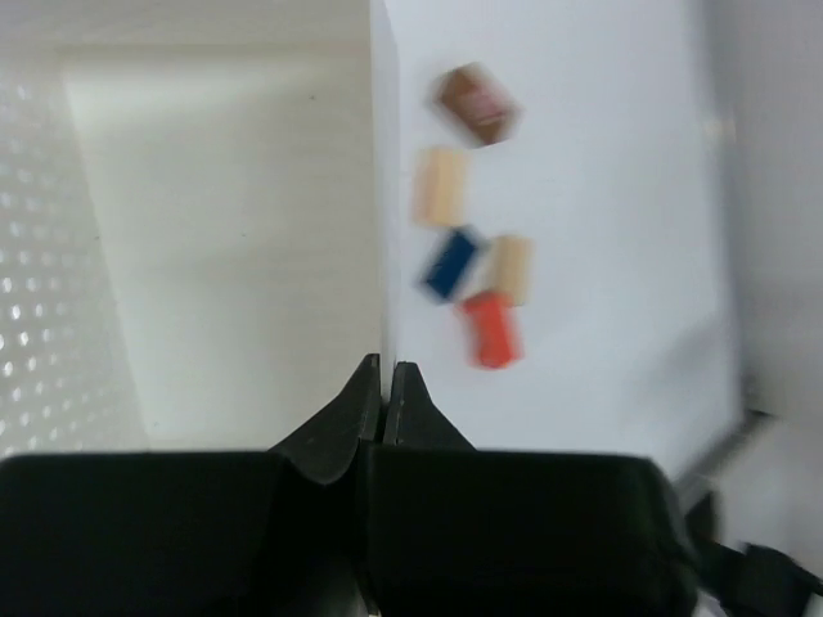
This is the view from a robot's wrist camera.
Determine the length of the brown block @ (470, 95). That's around 67 mm.
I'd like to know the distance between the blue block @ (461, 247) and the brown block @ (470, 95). Close to 119 mm.
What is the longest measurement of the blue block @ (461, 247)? Roughly 60 mm at its longest.
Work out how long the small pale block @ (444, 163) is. About 67 mm.
